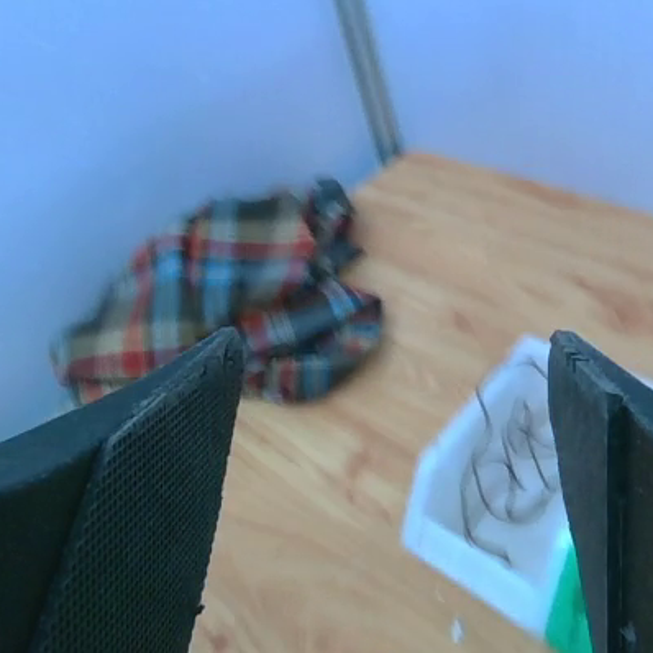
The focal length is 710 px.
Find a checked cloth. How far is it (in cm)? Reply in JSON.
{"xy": [230, 294], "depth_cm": 66.7}
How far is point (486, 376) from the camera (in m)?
0.651
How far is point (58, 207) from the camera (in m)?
0.718
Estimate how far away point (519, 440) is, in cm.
56.6
